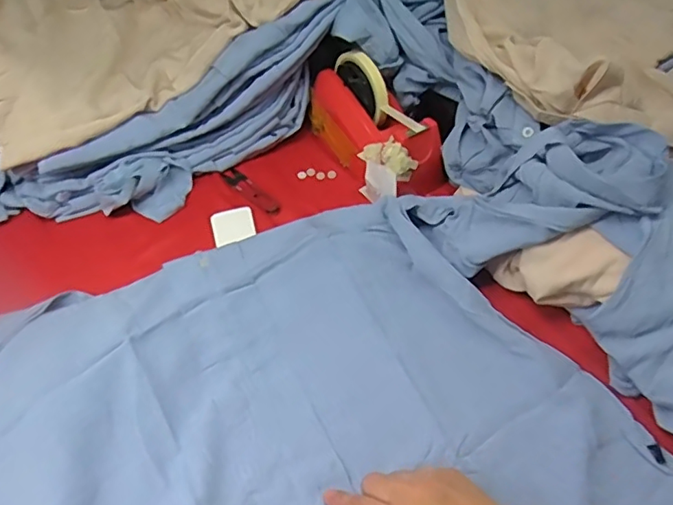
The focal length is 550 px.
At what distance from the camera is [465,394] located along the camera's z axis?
1.560ft

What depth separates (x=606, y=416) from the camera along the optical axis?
0.454 m

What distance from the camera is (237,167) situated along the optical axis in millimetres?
684

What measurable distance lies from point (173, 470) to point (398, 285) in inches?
10.31

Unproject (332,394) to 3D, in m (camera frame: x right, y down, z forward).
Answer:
(-0.004, 0.127, 0.490)

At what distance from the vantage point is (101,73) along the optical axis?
641mm

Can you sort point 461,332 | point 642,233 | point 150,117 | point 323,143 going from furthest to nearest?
point 323,143 > point 150,117 > point 461,332 > point 642,233

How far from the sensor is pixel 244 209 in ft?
2.078

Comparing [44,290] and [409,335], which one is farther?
[44,290]

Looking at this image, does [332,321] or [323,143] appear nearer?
[332,321]

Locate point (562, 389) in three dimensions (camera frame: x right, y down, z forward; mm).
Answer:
(195, 119, 470)

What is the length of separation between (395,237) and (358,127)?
150mm

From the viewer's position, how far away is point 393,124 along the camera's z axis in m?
0.624

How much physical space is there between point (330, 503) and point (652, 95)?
0.472 meters

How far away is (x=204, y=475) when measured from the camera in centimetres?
44.3

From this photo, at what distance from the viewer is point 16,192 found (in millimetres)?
644

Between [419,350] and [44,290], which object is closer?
[419,350]

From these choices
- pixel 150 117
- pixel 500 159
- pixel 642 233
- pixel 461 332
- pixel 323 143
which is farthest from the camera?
pixel 323 143

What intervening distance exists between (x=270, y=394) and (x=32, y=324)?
0.237 m

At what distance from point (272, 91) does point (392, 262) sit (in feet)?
0.847

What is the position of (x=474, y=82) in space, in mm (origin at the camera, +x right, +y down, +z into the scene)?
(145, -178, 571)

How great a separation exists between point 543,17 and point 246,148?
1.241 ft

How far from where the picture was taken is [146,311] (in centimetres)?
51.8
